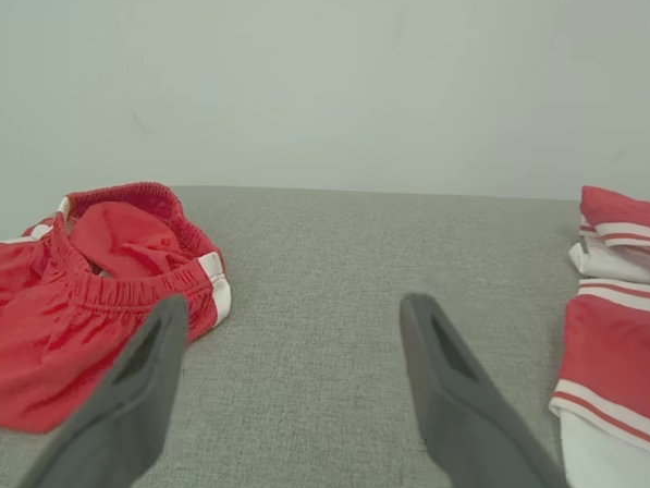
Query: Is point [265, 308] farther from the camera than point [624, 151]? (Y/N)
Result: N
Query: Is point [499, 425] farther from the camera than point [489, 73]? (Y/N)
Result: N
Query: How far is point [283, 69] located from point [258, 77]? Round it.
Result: 3 centimeters
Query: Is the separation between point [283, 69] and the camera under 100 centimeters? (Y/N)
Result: Y
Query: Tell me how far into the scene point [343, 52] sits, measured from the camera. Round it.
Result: 62 centimeters
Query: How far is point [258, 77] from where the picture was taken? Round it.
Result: 64 centimeters
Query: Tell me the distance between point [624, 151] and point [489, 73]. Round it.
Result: 19 centimeters
